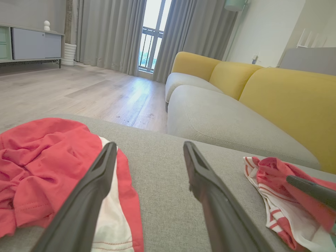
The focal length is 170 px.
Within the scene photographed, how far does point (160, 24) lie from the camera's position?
3408mm

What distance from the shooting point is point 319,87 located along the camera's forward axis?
89.8 cm

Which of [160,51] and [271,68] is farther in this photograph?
[160,51]

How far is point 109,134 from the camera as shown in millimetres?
366

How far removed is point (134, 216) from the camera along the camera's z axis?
18.8 centimetres

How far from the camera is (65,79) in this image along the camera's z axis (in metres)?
2.011

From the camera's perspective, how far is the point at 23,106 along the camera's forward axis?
1123 mm

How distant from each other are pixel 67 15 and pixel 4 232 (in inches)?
135.83

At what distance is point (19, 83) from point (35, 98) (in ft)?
1.388

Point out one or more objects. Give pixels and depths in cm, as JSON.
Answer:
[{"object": "garment", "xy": [271, 171], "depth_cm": 28.3}]

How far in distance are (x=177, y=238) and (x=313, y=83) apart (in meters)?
1.111

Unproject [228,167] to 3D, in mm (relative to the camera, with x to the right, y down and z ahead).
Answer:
(124, 85, 361)

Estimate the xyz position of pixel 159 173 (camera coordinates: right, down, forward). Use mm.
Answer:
(-13, 78, 280)

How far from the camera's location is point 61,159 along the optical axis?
0.201 metres

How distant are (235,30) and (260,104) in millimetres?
2482

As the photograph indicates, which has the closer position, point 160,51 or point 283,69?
point 283,69

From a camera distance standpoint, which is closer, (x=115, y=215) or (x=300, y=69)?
(x=115, y=215)

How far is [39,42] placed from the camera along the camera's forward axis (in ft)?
6.283
